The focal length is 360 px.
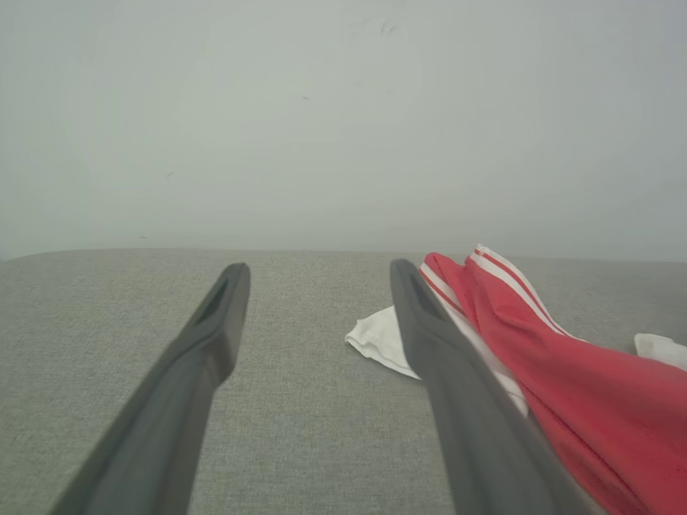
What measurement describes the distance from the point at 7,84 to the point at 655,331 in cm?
83.1

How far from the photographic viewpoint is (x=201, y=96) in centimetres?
48.7

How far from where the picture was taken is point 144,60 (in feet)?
1.511

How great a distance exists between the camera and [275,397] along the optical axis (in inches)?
9.41

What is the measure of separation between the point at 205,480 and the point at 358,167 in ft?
1.479

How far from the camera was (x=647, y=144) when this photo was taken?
0.557 m

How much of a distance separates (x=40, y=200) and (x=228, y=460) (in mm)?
586

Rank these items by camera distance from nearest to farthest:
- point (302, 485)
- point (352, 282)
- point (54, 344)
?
point (302, 485), point (54, 344), point (352, 282)

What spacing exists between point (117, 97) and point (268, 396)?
482mm

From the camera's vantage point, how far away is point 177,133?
20.02 inches

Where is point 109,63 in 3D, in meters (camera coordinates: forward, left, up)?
(0.459, 0.318, 0.264)

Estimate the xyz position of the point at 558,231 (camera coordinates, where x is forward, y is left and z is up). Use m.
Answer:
(0.625, -0.377, 0.045)

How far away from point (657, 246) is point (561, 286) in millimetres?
438

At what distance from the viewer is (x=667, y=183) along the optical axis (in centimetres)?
59.2

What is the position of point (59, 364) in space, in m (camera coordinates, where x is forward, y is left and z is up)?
(0.252, 0.208, -0.079)

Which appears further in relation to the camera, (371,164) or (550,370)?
(371,164)

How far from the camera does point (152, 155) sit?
523mm

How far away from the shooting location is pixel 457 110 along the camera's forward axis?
514mm

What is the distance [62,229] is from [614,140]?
0.912 metres

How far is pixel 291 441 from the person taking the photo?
8.40 inches

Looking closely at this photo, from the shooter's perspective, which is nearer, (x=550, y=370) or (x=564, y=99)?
(x=550, y=370)

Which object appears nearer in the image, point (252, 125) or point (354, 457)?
point (354, 457)

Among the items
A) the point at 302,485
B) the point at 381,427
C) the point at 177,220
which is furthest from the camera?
the point at 177,220
